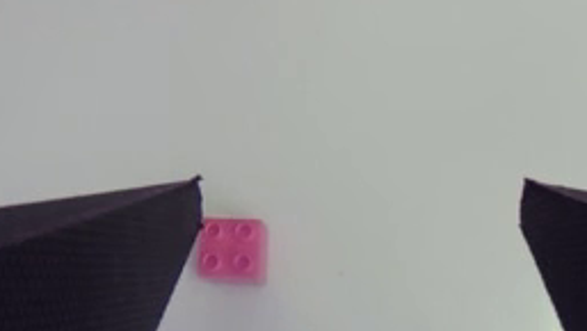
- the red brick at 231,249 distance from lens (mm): 257
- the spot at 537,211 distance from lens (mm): 93
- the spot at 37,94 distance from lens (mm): 333
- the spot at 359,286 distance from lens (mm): 263
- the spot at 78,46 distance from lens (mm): 343
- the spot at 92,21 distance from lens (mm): 350
